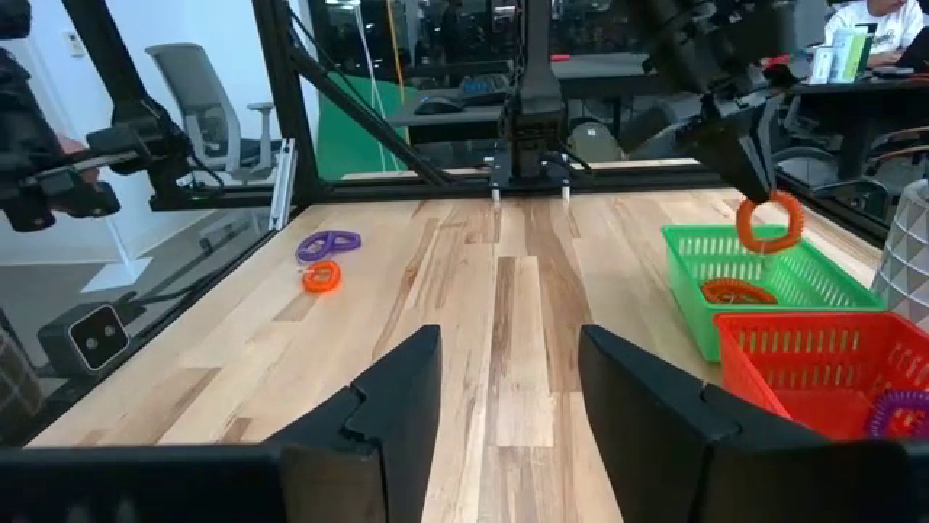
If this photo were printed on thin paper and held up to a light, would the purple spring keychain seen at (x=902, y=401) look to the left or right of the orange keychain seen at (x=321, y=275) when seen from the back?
left
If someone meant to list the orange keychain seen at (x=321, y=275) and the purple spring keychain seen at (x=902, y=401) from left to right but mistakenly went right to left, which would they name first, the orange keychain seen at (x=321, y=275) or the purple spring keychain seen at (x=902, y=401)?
the purple spring keychain
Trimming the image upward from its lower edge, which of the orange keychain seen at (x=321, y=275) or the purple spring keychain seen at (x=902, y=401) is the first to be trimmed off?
the purple spring keychain
